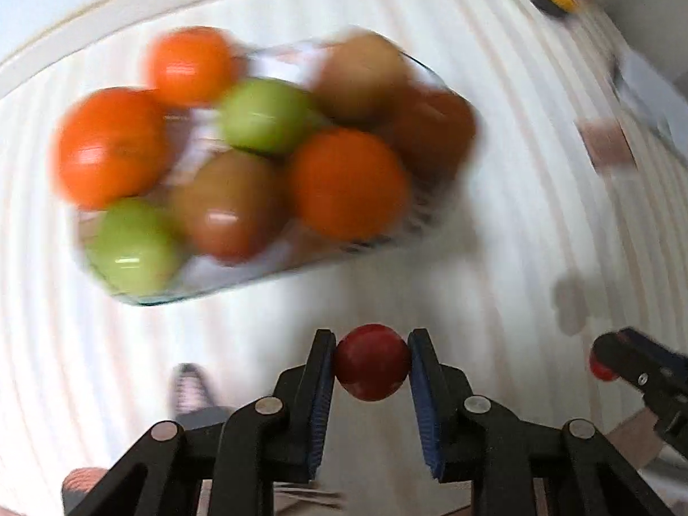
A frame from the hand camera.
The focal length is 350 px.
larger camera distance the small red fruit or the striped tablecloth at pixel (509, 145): The striped tablecloth.
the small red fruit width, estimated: 2.6 cm.
